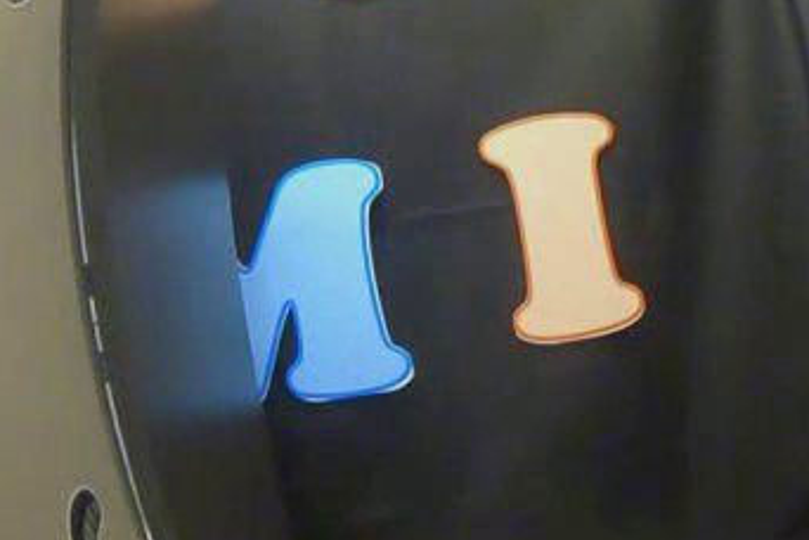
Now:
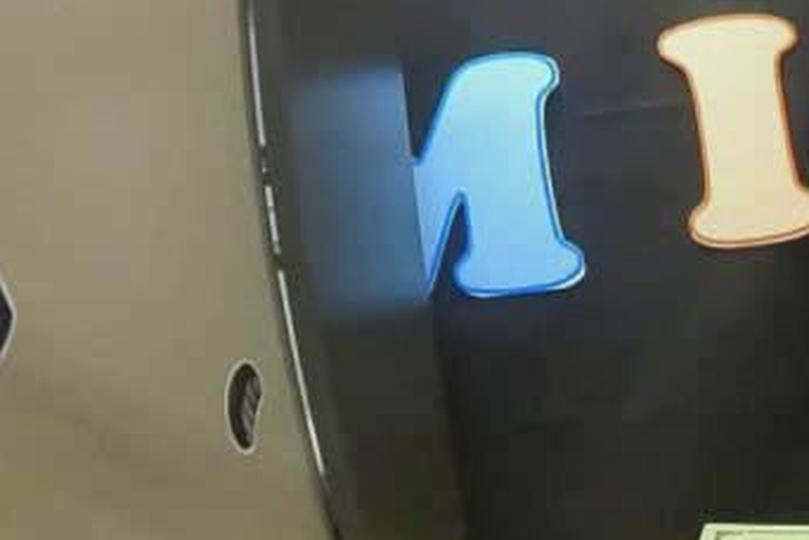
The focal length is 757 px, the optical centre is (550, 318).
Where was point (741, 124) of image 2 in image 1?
[561, 222]
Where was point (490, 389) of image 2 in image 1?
[327, 491]
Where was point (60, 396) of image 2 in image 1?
out of view
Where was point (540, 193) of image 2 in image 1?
[368, 297]
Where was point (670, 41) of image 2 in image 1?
[491, 143]
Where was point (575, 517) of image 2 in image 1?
out of view
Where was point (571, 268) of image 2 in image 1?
[400, 370]
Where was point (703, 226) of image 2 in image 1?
[526, 323]
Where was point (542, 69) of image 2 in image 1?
[367, 174]
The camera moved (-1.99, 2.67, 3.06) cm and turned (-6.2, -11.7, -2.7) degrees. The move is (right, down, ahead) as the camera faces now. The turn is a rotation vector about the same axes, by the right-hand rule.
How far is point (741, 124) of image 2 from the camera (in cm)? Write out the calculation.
In image 1: (561, 222)
Lens distortion: too large to triangulate
Depth ≈ 80.6 cm
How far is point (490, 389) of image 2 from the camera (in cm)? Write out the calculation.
In image 1: (327, 491)
Lens distortion: too large to triangulate
Depth ≈ 85.7 cm
